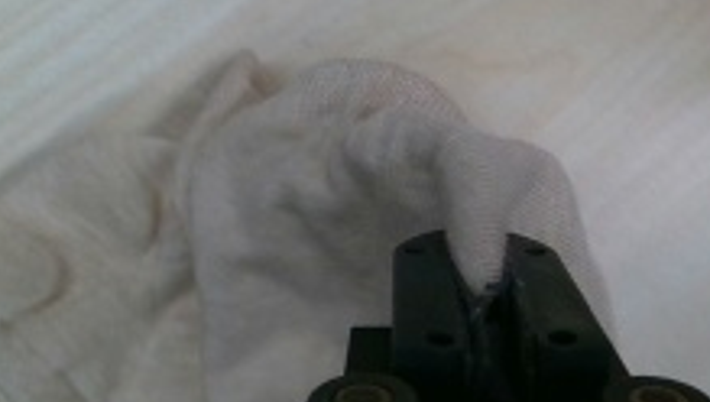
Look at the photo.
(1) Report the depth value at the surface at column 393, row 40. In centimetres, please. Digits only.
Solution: 17.4
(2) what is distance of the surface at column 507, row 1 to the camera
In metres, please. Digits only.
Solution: 0.173
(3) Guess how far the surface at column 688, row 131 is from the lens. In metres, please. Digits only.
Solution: 0.175
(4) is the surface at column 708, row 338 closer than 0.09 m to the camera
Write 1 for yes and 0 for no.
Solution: 0
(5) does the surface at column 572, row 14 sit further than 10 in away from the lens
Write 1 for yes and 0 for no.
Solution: 0
